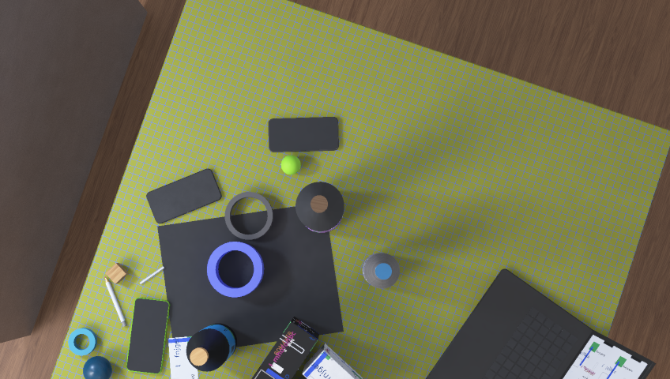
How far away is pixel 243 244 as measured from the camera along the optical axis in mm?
2044

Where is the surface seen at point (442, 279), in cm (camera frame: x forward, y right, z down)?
(208.8, 21.8, 18.1)

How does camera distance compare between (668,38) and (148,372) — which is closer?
(148,372)

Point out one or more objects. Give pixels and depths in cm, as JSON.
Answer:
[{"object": "block", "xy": [117, 273], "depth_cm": 205.9}, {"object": "bottle", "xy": [381, 270], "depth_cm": 188.6}]

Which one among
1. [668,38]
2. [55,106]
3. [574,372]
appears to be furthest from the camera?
[668,38]

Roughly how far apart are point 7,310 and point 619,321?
1627 mm

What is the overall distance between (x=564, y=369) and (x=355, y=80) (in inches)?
28.22

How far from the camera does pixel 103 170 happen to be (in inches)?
113.76

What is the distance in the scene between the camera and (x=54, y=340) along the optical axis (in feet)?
9.38

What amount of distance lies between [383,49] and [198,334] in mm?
692

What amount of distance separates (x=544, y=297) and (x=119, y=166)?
1.34m

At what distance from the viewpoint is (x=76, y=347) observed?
2.07 meters

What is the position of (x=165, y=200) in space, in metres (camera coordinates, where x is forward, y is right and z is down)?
(2.090, -0.342, 0.022)

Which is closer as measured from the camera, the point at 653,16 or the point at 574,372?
the point at 574,372

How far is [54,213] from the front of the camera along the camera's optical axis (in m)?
2.69

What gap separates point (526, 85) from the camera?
2.11m

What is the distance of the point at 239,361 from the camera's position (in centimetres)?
207.8

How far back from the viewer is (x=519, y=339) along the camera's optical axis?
206.9cm
